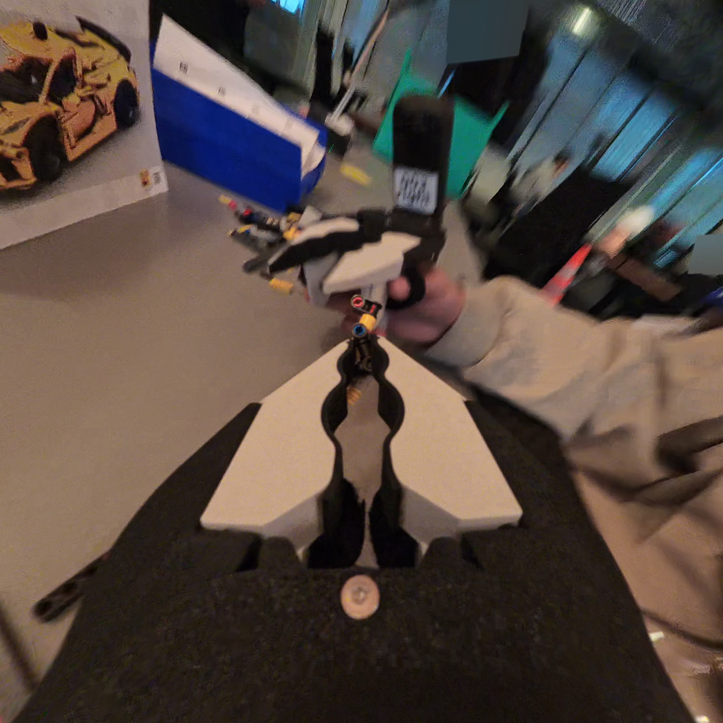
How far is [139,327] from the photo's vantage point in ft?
0.833

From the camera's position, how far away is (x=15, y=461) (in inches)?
6.46

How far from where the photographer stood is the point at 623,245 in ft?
10.394

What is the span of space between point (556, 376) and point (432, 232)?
0.696 ft

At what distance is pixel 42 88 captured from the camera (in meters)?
0.250

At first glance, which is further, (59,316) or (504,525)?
(59,316)

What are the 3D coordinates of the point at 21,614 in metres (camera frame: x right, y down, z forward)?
(-0.135, 0.101, 0.129)

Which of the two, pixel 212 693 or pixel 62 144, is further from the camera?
pixel 62 144

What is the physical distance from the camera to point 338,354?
11.8 cm

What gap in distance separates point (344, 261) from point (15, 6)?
272 millimetres

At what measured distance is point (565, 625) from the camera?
0.045 metres

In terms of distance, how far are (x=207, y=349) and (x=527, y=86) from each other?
1735mm

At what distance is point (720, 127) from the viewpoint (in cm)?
443.1

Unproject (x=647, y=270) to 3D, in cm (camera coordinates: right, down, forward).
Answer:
(273.1, -86.7, 307.4)

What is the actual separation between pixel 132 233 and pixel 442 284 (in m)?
0.308

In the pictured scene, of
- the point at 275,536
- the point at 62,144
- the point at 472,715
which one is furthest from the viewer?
the point at 62,144

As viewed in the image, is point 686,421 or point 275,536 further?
point 686,421

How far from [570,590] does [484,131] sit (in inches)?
59.95

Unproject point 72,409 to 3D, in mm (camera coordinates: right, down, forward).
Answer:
(-168, 28, 192)

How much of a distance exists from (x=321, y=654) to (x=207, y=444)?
0.177 feet

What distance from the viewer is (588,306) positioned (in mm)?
3309

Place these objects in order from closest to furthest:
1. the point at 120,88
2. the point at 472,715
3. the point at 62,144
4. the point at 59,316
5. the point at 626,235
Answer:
the point at 472,715 → the point at 59,316 → the point at 62,144 → the point at 120,88 → the point at 626,235

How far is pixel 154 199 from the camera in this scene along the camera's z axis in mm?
394
